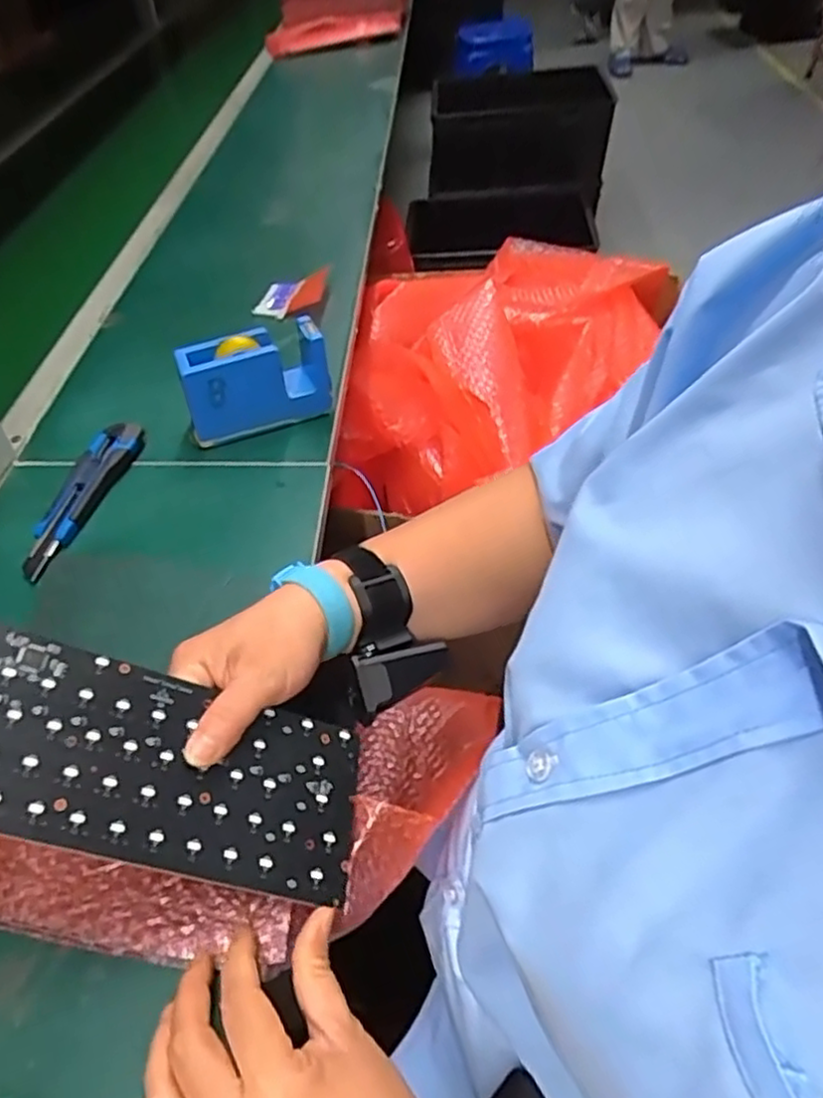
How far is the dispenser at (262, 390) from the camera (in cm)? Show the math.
Endpoints: (184, 399), (327, 361)
Physical size ≈ 13.4 cm
Size in the image = √((327 − 184)² + (399 − 361)²) = 148 px
Focal length ≈ 700 px
Distance = focal length × physical size / size in the image = 700 × 13.4 / 148 = 63.4 cm
